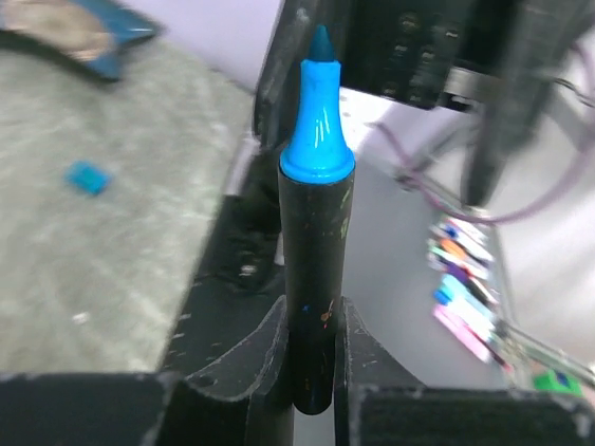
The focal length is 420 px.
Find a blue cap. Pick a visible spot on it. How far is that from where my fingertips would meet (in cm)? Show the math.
Where the fingertips would meet: at (320, 305), depth ≈ 14.9 cm
Blue cap: at (318, 158), depth ≈ 8.0 cm
Forward = object depth - fingertip depth = 8.0 - 14.9 = -6.9 cm
Right of the fingertips ≈ 0.2 cm
Down from the fingertips ≈ -3.7 cm
Straight-line distance = sqrt(forward^2 + right^2 + down^2) = sqrt((-6.9)^2 + 0.2^2 + (-3.7)^2) = 7.8 cm
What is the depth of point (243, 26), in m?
0.613
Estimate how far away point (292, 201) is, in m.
0.084
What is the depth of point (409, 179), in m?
0.762
